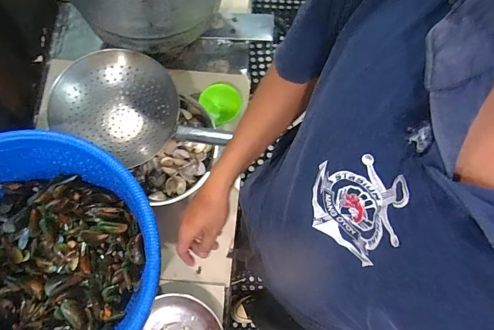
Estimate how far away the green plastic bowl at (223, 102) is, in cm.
91.0
